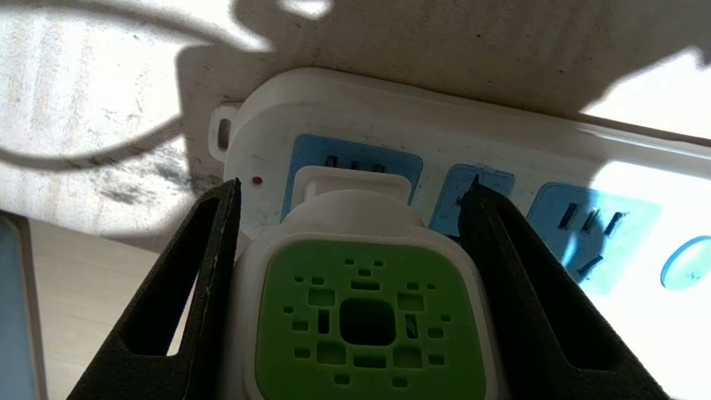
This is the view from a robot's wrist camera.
the power strip near x=597, y=154 depth value (mm): 152
the round button near x=689, y=274 camera range (mm): 169
distance the power strip near x=597, y=154 to the round button near x=689, y=274 (mm): 52
the spot at x=555, y=372 distance to camera (mm): 76
depth excess of the spot at x=123, y=142 over the spot at x=470, y=38 (mm): 25
the spot at x=575, y=395 depth estimate (mm): 73
